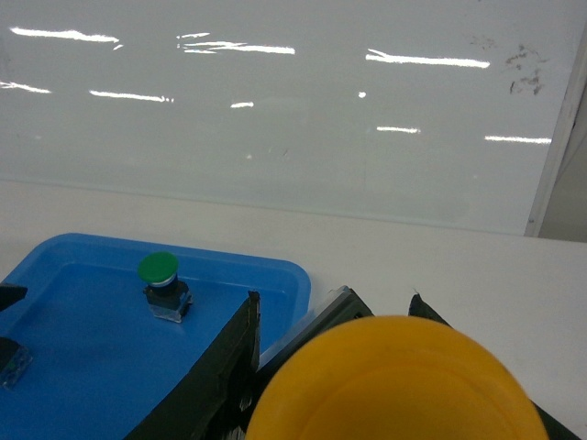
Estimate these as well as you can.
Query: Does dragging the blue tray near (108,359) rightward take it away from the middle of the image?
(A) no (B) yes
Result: A
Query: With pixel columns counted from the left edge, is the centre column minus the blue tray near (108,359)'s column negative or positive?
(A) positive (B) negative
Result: A
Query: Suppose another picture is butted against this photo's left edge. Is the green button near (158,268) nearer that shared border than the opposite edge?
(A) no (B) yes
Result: B
